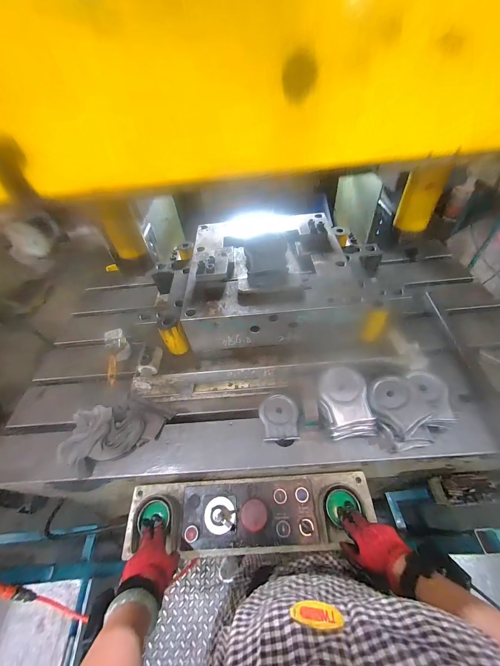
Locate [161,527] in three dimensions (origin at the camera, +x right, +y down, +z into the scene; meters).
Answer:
(-0.185, 0.409, 0.542)

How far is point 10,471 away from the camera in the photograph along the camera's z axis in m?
0.583

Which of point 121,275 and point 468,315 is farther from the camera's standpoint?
point 121,275

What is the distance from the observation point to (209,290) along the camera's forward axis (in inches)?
22.74

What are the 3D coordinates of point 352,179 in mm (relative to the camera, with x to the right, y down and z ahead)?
(476, -710, 1193)

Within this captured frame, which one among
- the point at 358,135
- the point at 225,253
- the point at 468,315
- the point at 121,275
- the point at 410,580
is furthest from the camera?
the point at 121,275

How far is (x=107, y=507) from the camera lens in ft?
3.360

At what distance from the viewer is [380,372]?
1.982ft

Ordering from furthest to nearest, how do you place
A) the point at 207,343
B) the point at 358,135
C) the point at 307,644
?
the point at 207,343, the point at 358,135, the point at 307,644

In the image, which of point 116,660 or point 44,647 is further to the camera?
point 44,647

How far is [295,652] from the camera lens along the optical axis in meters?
0.206

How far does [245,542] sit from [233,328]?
45.7cm

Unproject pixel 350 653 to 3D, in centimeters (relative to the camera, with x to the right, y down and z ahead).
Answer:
(8.0, 25.6, 20.5)

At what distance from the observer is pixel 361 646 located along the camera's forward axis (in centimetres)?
21.0

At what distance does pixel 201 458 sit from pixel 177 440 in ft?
0.237

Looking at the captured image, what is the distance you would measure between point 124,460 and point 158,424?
0.339ft

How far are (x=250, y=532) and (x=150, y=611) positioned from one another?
0.229m

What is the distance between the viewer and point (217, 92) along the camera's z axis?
268 millimetres

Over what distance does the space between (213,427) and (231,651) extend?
1.384 feet

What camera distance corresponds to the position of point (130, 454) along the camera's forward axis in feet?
1.982

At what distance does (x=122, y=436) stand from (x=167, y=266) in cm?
47.7

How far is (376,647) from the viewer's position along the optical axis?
205 mm

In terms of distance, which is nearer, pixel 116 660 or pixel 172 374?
pixel 116 660
